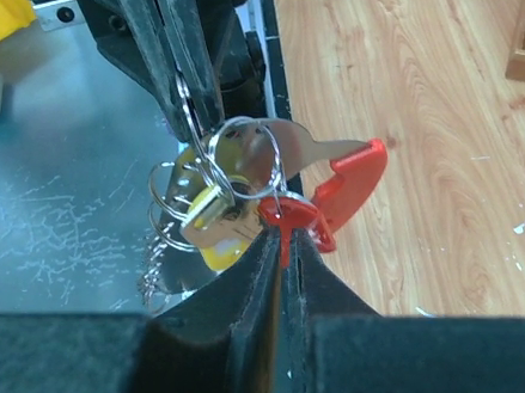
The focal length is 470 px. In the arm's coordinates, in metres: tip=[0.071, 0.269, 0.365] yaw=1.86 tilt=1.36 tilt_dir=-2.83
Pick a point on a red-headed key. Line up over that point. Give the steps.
Red-headed key: at (297, 213)
Going straight down, the gripper lands at: (284, 238)
Gap right in the image ≈ 0.005 m
Gap up in the image ≈ 0.005 m
Image right, in the arm's axes = (cos(yaw), sin(yaw)) = (cos(1.86), sin(1.86)) = (-0.285, 0.958)
Image up, in the arm's axes = (-sin(yaw), cos(yaw)) = (-0.958, -0.285)
Move = gap right × image right + gap up × image up = 0.005 × (-0.285, 0.958) + 0.005 × (-0.958, -0.285) = (-0.006, 0.003) m
Goal = tip + move = (0.071, 0.269) + (-0.006, 0.003) = (0.065, 0.272) m
Distance to move = √((-0.006)² + 0.003²) = 0.007 m
Lined up to begin with (within 0.02 m)? 0.007 < 0.02, so yes
